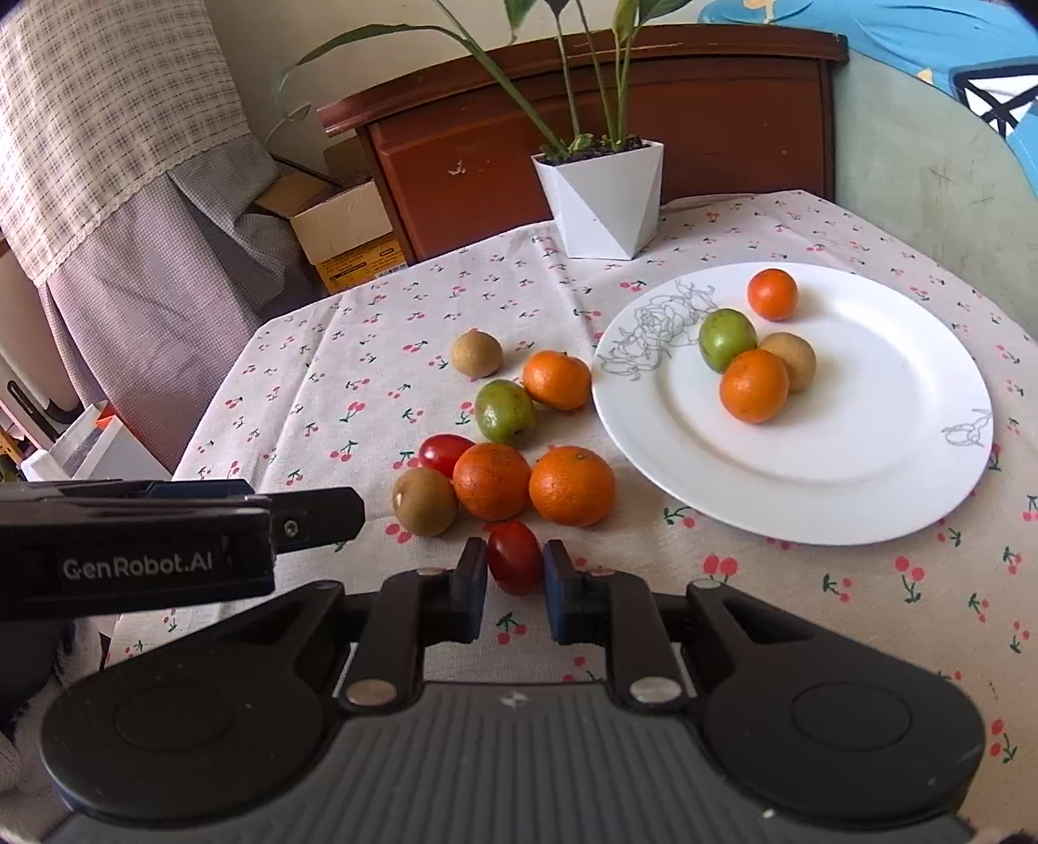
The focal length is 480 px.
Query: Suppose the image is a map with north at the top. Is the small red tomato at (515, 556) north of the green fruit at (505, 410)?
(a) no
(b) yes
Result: a
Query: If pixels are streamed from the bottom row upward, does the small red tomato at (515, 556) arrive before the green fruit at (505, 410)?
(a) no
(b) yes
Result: b
